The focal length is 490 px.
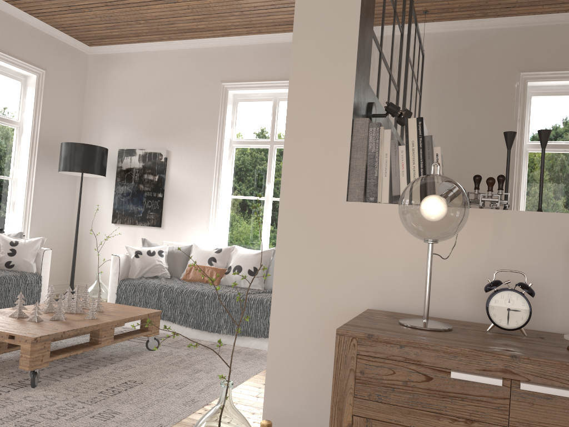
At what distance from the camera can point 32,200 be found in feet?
18.3

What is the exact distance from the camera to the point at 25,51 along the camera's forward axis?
5.39m

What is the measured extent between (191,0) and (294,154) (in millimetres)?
3646

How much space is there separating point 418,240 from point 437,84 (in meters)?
3.69

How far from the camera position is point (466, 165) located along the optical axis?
4.63 m

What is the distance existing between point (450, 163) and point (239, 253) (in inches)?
85.7

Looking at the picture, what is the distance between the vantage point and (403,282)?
151 cm

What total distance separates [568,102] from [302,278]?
4.09 meters

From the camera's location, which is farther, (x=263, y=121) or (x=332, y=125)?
(x=263, y=121)

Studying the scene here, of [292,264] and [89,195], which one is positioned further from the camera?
[89,195]

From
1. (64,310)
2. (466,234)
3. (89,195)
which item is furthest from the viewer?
(89,195)

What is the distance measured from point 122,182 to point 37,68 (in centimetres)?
155

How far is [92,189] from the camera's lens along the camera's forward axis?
6.12 meters

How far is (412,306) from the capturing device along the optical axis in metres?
1.49

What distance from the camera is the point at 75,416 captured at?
2374mm

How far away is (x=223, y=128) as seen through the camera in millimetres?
5566

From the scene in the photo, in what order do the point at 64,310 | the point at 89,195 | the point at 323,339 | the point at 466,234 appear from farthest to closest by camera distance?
1. the point at 89,195
2. the point at 64,310
3. the point at 323,339
4. the point at 466,234

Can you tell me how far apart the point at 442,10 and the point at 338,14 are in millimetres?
3342

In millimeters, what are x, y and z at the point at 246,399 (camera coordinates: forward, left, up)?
(2807, 217, -1059)

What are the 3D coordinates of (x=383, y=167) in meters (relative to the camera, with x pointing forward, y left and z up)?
(1.56, -0.31, 0.15)

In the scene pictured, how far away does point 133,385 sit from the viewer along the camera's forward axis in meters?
2.88

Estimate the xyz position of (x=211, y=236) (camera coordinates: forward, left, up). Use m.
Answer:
(5.51, 0.82, -0.26)

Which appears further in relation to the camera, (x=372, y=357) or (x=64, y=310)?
(x=64, y=310)
